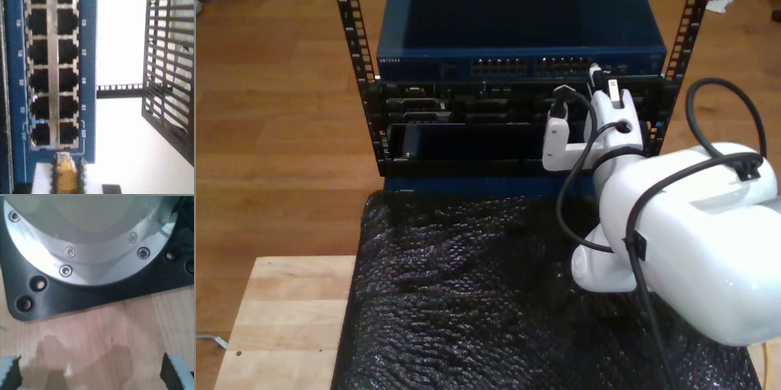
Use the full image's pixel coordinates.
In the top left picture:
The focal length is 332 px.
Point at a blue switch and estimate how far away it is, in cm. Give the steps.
Pixel: (89, 51)
Endpoints: (10, 75), (95, 75)
Size in pixels = 95 - 10 = 85 px
Real size ≈ 4.2 cm
Distance = focal length · real size / size in pixels = 332 · 4.2 / 85 = 16.4 cm
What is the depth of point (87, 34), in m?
0.162
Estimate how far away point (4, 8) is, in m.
0.154
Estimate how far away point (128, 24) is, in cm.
108.1
